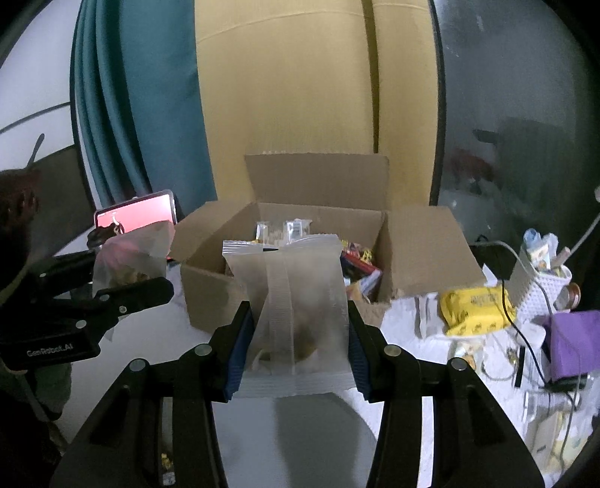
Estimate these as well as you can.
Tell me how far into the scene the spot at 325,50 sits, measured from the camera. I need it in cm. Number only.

26.2

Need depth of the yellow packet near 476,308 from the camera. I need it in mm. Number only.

255

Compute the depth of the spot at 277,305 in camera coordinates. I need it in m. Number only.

0.105

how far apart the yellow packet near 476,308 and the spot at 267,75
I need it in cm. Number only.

49.0

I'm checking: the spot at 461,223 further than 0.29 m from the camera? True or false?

True

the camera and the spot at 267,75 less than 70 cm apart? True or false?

True

